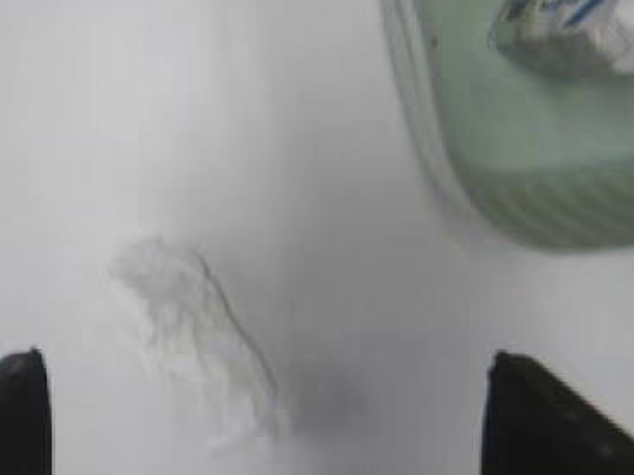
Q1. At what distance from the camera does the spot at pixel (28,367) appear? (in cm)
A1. 11.0 centimeters

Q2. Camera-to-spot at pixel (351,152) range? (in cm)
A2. 33.2 centimeters

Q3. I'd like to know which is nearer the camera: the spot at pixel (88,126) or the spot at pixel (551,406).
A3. the spot at pixel (551,406)

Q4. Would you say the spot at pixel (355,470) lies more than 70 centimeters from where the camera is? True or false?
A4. false

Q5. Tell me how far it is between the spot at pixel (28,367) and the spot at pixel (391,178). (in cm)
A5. 23.8 centimeters

